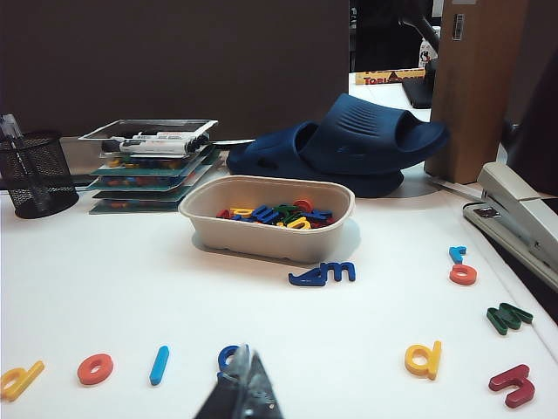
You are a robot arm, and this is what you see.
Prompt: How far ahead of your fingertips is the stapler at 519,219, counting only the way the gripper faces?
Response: It's 26.5 cm.

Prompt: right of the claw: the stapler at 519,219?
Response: yes

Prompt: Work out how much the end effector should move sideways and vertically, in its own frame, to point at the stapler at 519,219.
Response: It's 23.0 cm right and 12.9 cm down in the gripper's frame.

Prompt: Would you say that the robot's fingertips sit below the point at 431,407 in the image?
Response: No.

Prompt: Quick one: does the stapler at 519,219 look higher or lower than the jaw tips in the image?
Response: The stapler at 519,219 is higher in the image.

